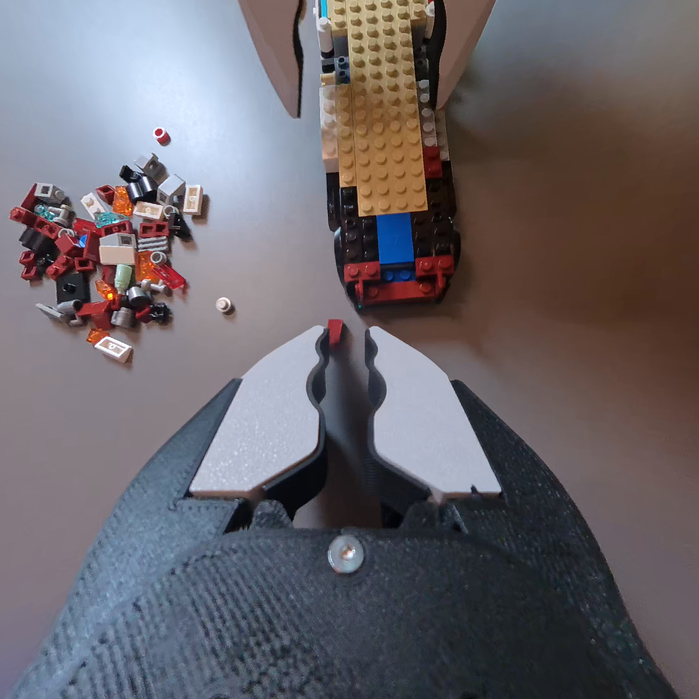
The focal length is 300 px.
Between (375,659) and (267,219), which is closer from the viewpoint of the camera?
(375,659)

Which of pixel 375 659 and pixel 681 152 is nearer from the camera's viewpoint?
pixel 375 659

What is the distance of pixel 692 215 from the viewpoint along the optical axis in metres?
0.148

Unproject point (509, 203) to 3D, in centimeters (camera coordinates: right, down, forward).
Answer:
(8.3, -7.6, 15.6)

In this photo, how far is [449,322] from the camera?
15.1cm

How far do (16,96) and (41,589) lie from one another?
0.950ft

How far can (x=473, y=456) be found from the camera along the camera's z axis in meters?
0.071

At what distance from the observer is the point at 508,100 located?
16.4 cm

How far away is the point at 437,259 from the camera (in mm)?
132

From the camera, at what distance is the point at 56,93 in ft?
0.613

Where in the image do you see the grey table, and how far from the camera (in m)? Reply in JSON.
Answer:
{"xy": [568, 265], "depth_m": 0.150}

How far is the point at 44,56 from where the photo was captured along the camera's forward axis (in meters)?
0.191

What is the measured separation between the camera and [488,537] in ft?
0.184

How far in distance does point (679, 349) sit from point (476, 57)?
18.7 cm

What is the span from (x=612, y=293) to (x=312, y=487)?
167mm

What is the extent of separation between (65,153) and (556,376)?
1.002ft

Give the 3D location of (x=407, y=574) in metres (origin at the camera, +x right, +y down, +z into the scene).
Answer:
(0.009, 0.036, 0.047)

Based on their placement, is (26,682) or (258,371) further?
(258,371)

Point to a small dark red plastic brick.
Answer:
(335, 332)
